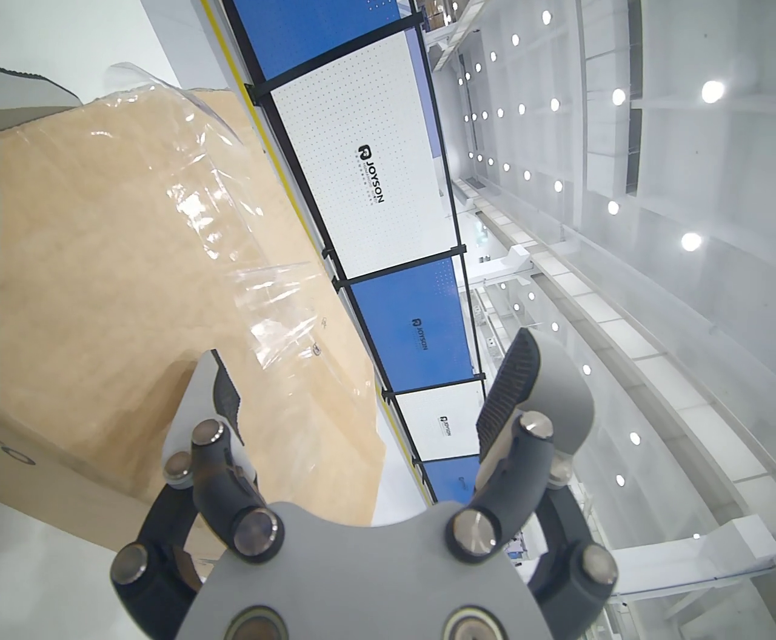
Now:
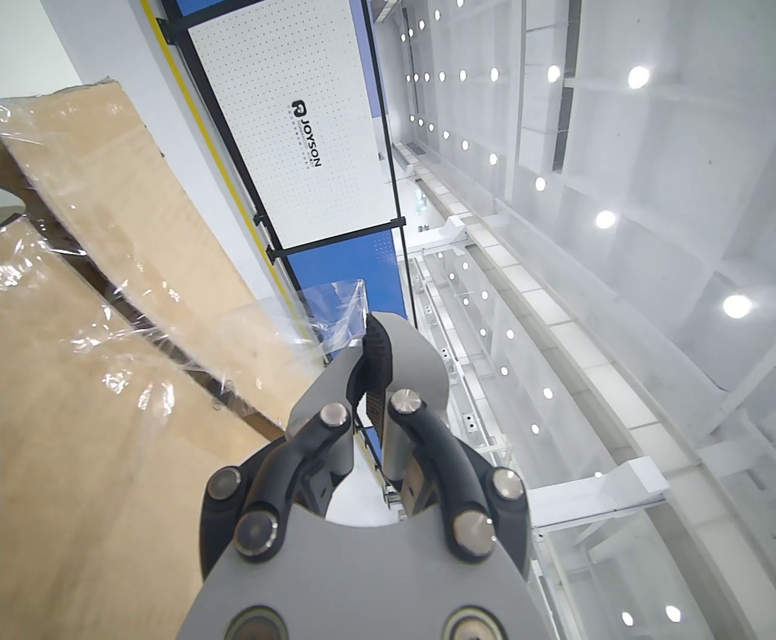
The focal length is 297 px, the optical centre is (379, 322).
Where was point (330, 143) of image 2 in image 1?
[392, 180]
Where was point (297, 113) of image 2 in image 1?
[363, 156]
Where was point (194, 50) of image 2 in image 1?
[275, 109]
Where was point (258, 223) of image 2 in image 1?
[326, 256]
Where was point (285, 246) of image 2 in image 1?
[349, 276]
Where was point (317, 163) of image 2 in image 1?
[381, 200]
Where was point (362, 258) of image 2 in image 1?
[423, 289]
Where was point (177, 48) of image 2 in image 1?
[262, 109]
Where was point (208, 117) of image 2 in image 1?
[288, 165]
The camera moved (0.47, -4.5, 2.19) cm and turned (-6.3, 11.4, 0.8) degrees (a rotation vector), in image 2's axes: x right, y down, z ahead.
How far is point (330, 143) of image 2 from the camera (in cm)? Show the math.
In image 1: (392, 180)
Lens distortion: small
Corrected for the turn = (392, 180) rotated by (6.3, -11.4, -0.8) degrees = (329, 136)
Parallax in y = 136 - 143 = -7 px, too small to triangulate
Depth by eye ≈ 203.1 cm
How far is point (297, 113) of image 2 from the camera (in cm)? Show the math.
In image 1: (363, 156)
Lens distortion: too large to triangulate
Depth by eye ≈ 189.2 cm
